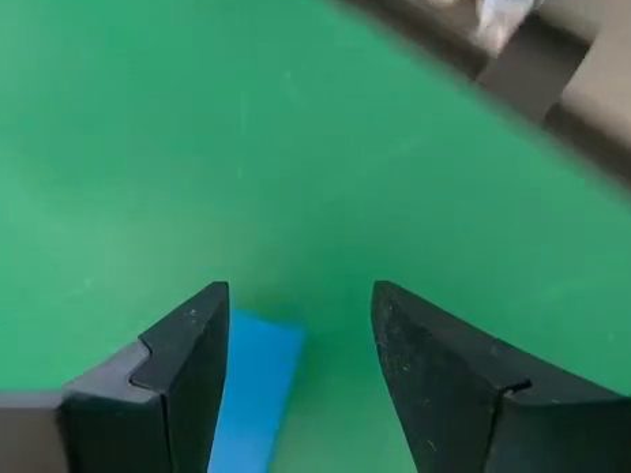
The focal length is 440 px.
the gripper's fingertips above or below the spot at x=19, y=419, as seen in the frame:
above
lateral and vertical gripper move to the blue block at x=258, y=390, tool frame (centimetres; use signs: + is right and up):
[-1.1, -4.0]
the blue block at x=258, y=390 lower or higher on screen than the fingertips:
lower
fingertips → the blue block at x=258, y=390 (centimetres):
4.6
